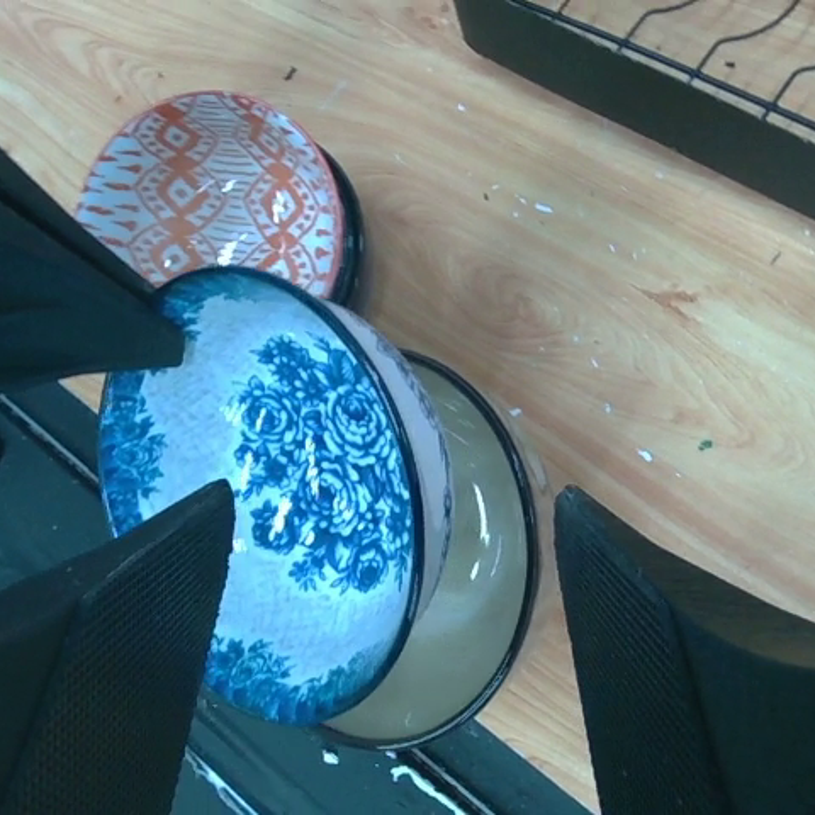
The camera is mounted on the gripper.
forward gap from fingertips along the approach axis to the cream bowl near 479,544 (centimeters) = 3
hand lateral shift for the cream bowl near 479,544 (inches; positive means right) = 1
